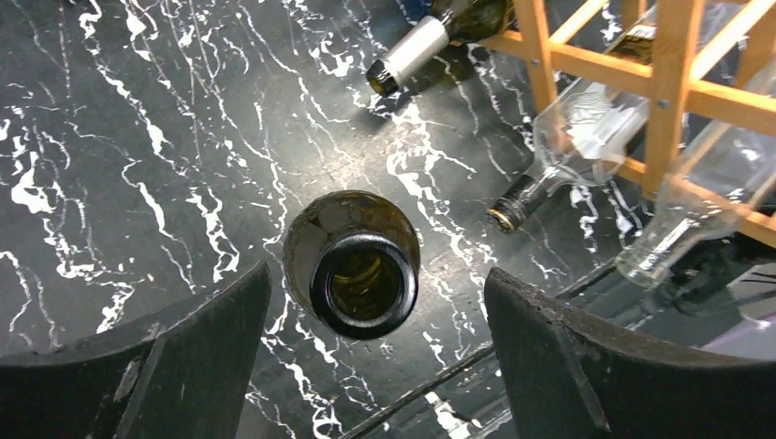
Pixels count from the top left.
fingertip distance (the wine bottle @ (461, 20)) ... 9.8 inches
axial distance tip to the rack @ (666, 81) ... 5.7 inches
left or right the rack @ (666, 81) ... right
